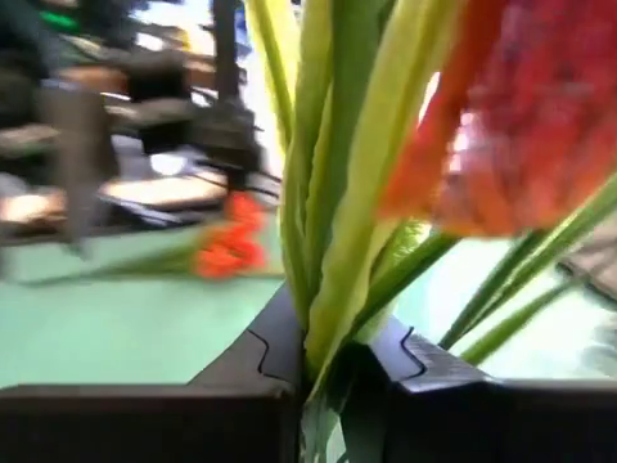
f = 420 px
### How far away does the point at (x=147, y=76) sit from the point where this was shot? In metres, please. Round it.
0.22

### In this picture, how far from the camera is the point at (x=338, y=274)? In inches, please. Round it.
3

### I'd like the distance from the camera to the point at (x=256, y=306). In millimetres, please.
476

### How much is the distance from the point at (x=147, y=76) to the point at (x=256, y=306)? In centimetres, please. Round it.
31

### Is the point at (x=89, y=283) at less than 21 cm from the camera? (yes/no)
no

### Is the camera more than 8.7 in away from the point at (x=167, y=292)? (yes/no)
yes

